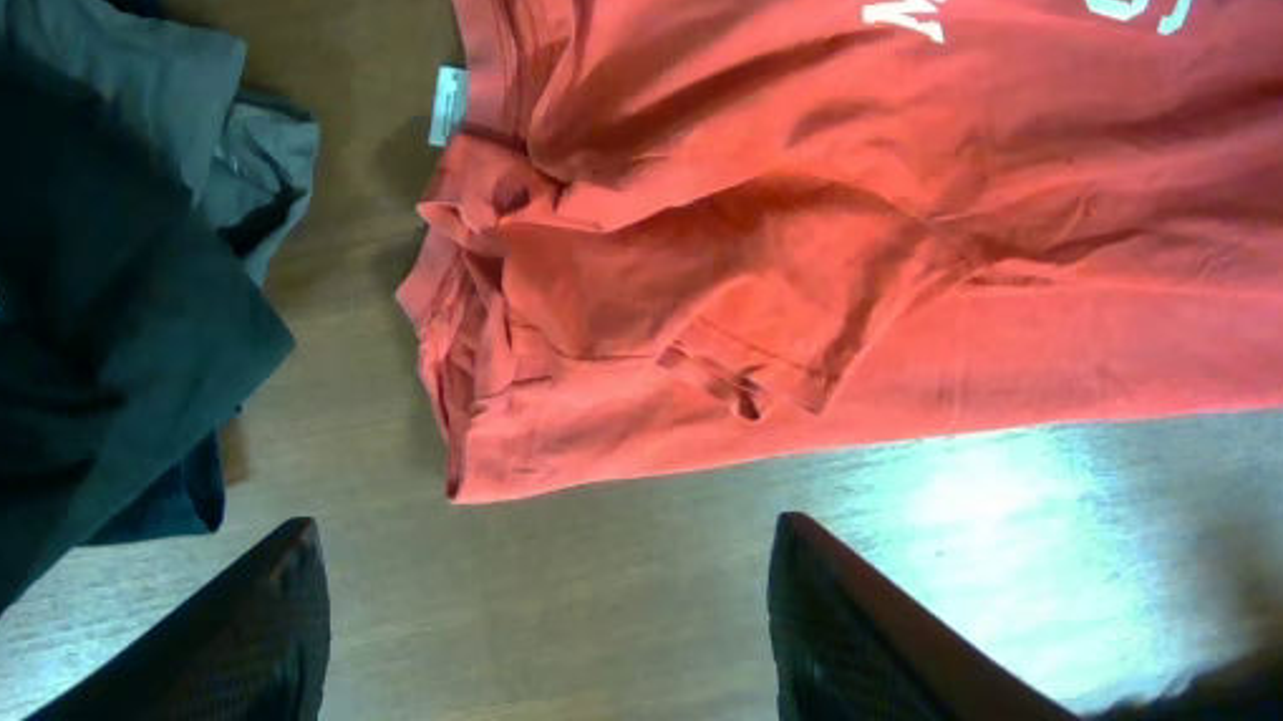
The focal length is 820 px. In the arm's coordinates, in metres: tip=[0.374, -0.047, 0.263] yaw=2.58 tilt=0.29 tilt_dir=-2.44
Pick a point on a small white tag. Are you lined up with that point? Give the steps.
Small white tag: pixel (447, 114)
Spot straight below the gripper: (499, 239)
Gap right in the image: about -0.022 m
Gap up in the image: about 0.051 m
Image right, in the arm's axes = (cos(yaw), sin(yaw)) = (cos(2.58), sin(2.58)) = (-0.846, 0.533)
Image up, in the arm's axes = (-sin(yaw), cos(yaw)) = (-0.533, -0.846)
Move = gap right * image right + gap up * image up = -0.022 * (-0.846, 0.533) + 0.051 * (-0.533, -0.846) = (-0.009, -0.055) m
New position = tip + move = (0.374, -0.047) + (-0.009, -0.055) = (0.365, -0.102) m
Length of the move = sqrt((-0.009)^2 + (-0.055)^2) = 0.056 m
Lined up (within 0.02 m)? 0.056 >= 0.02, so no
